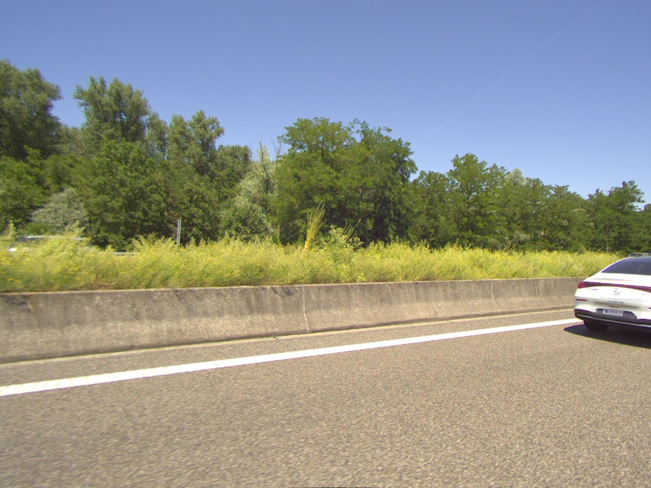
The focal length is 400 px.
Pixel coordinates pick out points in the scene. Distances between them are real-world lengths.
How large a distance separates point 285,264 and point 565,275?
449 cm

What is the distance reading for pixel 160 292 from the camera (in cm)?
617

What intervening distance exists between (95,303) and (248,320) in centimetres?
222

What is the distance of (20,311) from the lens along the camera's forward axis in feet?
17.5

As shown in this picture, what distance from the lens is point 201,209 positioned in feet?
169

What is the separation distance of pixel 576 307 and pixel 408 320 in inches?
151

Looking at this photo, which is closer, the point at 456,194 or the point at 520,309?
the point at 520,309

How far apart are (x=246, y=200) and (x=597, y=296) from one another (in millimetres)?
38164

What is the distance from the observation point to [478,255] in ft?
36.7

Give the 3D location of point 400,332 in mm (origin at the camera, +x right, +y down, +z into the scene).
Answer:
(1283, 1454, 6806)

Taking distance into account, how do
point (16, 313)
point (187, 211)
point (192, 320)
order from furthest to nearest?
point (187, 211), point (192, 320), point (16, 313)

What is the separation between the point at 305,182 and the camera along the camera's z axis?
3329cm

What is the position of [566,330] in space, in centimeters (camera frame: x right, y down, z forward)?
(319, 110, 518)

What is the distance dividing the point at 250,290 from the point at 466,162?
140 feet

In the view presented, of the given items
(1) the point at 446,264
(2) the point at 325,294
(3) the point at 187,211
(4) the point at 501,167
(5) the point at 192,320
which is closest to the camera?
(5) the point at 192,320

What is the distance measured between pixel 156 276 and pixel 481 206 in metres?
41.9

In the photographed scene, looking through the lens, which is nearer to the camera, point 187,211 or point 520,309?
point 520,309

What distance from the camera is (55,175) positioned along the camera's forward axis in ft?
182

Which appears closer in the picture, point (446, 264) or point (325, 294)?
point (325, 294)

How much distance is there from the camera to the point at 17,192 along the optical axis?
47020 millimetres

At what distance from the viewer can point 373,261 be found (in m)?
9.27

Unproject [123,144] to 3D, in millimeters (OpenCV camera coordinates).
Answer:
(-22554, -10646, 45692)

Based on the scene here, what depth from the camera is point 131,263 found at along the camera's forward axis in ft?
21.1
